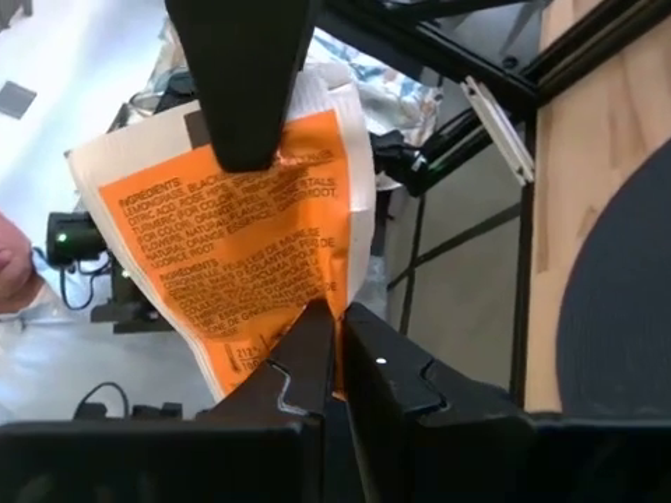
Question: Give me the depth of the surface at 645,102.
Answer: Approximately 460 millimetres.

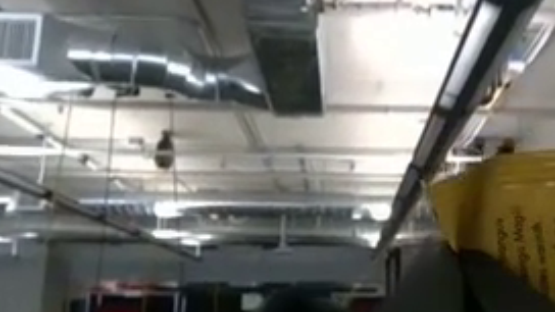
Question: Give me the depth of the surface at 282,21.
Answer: Approximately 3223 millimetres.

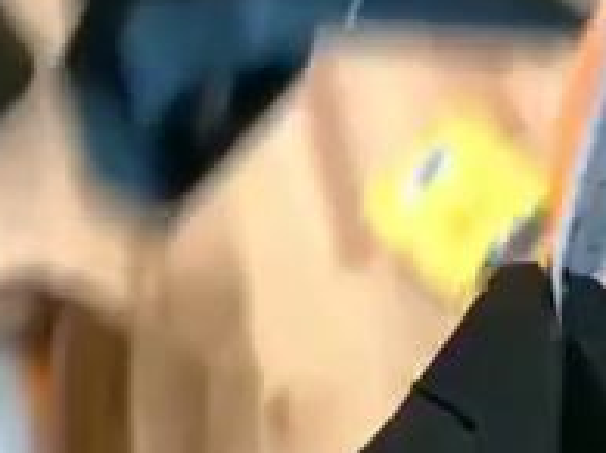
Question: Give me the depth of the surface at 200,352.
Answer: Approximately 471 millimetres.

